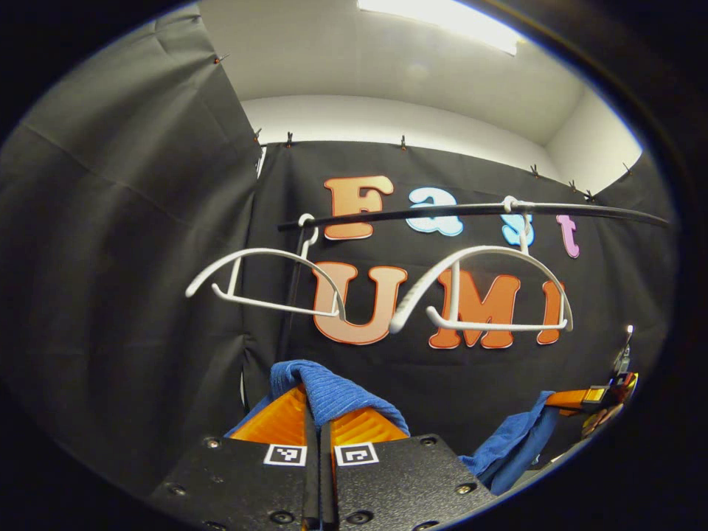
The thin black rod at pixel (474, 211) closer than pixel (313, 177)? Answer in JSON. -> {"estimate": true}
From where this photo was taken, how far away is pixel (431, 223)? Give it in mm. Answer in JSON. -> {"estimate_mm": 825}
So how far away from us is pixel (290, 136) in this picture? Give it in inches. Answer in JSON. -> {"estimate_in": 38.4}
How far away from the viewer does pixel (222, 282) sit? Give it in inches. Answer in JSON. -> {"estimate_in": 26.1}
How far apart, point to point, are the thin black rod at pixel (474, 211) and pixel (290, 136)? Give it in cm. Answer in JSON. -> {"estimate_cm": 104.6}
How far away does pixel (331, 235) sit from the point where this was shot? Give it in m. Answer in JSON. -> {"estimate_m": 0.839}
